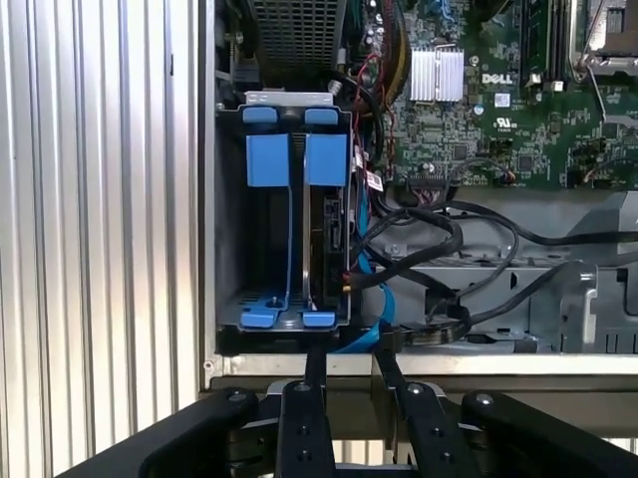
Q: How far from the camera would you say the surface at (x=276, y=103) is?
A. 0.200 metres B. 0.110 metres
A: A
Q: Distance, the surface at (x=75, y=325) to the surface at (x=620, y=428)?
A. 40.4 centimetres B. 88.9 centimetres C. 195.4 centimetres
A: A
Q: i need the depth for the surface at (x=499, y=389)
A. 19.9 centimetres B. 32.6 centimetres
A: A
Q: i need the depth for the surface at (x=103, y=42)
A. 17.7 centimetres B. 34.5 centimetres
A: B
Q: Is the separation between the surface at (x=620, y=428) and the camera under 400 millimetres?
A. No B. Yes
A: B
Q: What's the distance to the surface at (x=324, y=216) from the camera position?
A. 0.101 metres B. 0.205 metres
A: B
